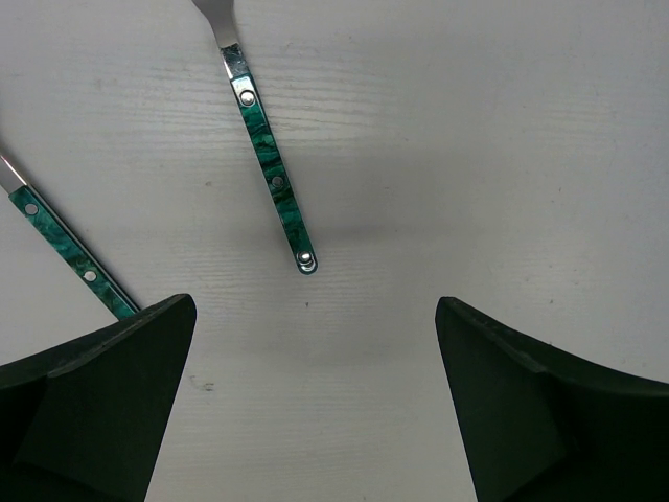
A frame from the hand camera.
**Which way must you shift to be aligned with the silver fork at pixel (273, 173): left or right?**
Left.

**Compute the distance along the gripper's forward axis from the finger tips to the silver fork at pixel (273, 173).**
~9.7 centimeters.

